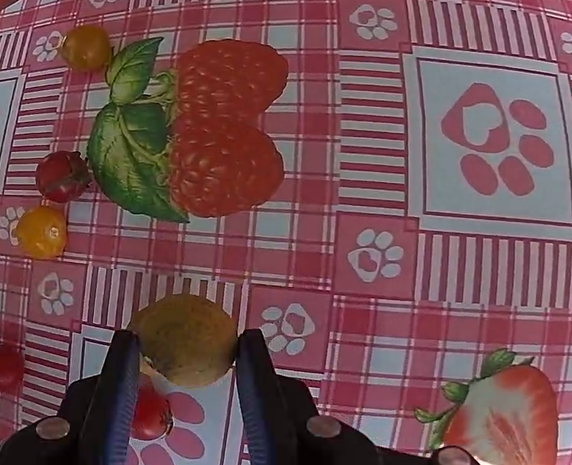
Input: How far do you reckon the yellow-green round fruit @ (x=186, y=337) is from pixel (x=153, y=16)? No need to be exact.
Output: 150 mm
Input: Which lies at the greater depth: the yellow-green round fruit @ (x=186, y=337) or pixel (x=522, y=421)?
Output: pixel (x=522, y=421)
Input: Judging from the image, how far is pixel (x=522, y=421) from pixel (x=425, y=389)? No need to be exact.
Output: 44 mm
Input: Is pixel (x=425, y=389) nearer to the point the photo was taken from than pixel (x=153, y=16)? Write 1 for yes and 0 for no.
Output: 1
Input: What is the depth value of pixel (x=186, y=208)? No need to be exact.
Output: 164 mm
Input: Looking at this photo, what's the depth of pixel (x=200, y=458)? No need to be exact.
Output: 151 mm
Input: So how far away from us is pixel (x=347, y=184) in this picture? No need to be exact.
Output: 159 mm
